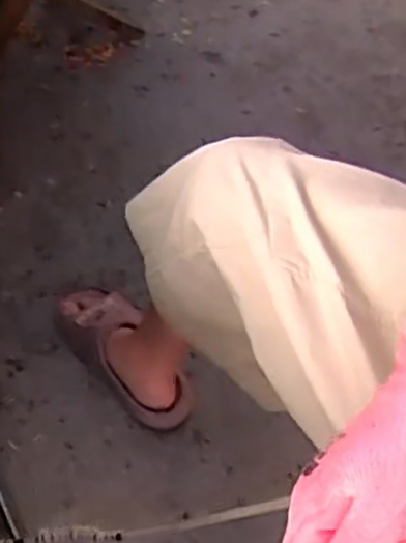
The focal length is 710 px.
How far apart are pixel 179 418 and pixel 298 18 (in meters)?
0.826

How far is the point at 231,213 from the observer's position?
0.609 metres

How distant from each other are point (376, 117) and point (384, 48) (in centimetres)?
15.6

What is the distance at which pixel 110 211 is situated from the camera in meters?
1.121

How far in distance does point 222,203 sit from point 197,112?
657 mm

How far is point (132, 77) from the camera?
4.118 feet

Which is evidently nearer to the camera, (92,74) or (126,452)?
(126,452)

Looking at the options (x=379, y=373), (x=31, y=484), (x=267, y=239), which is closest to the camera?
(x=379, y=373)

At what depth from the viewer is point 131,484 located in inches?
36.92

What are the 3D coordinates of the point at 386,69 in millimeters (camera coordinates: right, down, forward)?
(339, -371, 1290)

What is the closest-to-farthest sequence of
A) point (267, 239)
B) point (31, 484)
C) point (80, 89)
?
point (267, 239), point (31, 484), point (80, 89)

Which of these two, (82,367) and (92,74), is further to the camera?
(92,74)

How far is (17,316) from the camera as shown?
1.057 meters

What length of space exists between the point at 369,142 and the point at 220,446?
1.931 ft

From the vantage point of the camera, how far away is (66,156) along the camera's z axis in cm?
119.5

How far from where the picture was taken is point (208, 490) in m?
0.949

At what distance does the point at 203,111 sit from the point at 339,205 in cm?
70.8

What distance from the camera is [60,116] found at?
1203 millimetres

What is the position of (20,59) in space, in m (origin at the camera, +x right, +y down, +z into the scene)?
(-0.324, -0.377, 1.283)

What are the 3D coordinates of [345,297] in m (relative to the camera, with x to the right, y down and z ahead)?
(0.110, 0.020, 0.545)

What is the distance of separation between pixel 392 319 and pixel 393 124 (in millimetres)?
776

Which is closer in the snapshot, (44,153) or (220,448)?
(220,448)

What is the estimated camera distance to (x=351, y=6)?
4.549ft
